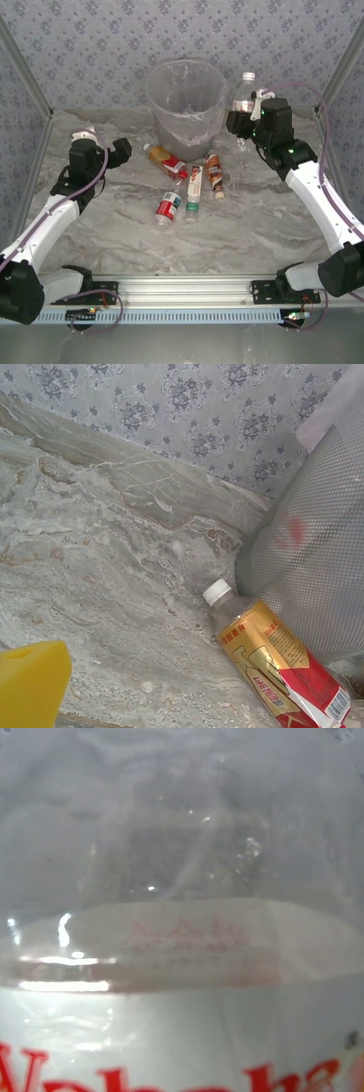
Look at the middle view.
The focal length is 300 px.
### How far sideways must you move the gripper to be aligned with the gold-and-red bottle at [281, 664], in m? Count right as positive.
0.063

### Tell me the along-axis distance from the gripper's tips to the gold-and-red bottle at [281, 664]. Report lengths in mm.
142

